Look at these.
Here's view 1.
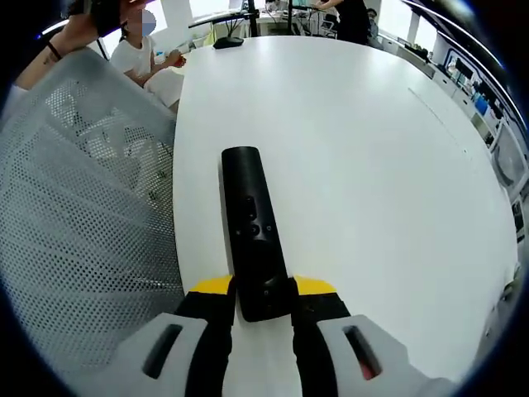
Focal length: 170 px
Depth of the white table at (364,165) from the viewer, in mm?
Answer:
166 millimetres
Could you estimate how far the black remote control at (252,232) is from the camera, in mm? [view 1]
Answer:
126 millimetres
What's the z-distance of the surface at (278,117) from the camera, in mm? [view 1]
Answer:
202 millimetres
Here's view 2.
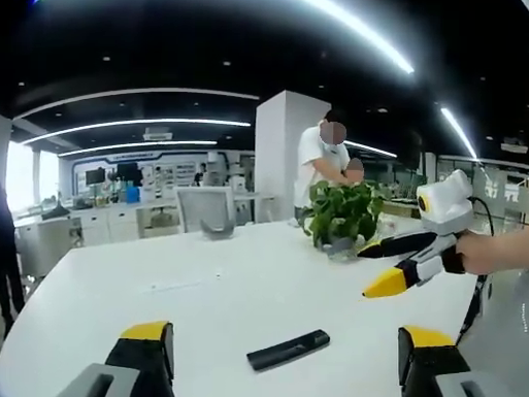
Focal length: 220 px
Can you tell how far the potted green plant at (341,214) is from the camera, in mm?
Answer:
798 millimetres
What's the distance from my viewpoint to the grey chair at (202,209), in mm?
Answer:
1443 millimetres
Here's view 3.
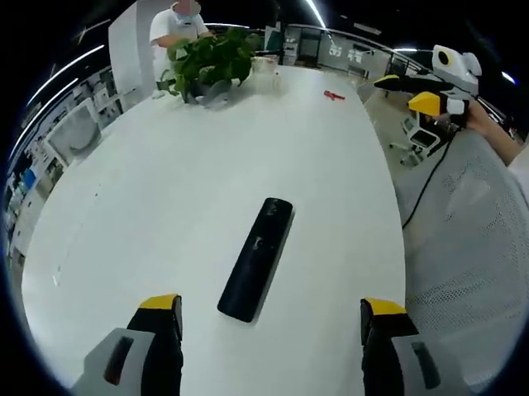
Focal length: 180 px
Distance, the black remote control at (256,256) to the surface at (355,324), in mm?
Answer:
138 millimetres
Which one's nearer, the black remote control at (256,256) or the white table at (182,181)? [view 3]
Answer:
the black remote control
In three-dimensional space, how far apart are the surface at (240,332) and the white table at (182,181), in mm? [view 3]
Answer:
239 millimetres
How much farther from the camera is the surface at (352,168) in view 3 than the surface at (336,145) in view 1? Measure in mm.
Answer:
116 millimetres
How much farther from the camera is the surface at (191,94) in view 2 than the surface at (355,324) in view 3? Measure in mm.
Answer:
3315 millimetres
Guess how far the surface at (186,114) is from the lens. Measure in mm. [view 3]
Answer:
421 millimetres
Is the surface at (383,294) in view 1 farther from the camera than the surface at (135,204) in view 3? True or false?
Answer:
false
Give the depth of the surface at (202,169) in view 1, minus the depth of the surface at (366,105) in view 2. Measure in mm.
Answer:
-3312 millimetres
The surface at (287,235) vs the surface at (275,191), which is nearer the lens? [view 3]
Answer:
the surface at (287,235)
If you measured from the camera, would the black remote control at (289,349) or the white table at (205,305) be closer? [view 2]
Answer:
the black remote control
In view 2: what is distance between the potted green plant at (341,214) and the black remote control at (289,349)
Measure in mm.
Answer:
598 millimetres
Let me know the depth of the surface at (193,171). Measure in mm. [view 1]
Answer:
171 millimetres
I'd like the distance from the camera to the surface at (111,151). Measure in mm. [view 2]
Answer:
4614 millimetres
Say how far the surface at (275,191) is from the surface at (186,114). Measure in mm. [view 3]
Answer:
415 millimetres
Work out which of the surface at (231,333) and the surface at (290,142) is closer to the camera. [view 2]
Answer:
the surface at (231,333)
